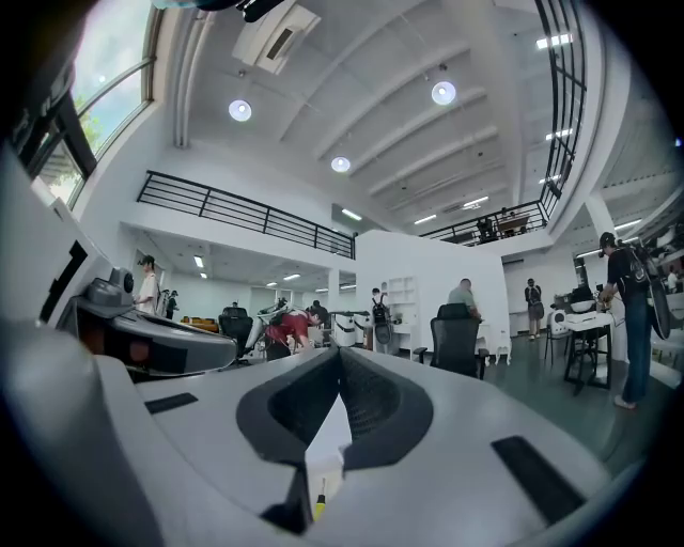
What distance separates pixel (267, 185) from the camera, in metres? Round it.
Roughly 3.74 m.
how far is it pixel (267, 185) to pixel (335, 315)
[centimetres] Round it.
Roughly 373 cm.
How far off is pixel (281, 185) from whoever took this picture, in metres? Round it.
Roughly 3.98 m.
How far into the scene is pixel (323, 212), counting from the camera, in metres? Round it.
Roughly 4.80 m.
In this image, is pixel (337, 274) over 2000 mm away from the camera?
Yes.
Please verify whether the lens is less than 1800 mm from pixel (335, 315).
No.
